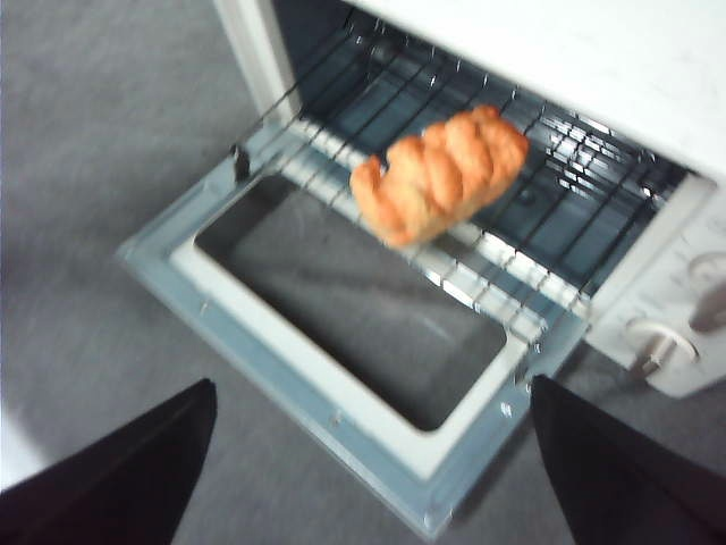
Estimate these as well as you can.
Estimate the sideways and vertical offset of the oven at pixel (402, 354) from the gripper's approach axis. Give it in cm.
Shift 2.1 cm right and 11.8 cm down.
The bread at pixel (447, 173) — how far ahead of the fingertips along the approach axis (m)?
It's 0.182 m.
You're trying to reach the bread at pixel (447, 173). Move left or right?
That's right.
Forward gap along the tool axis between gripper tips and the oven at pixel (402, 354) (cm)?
Around 21.7 cm forward.
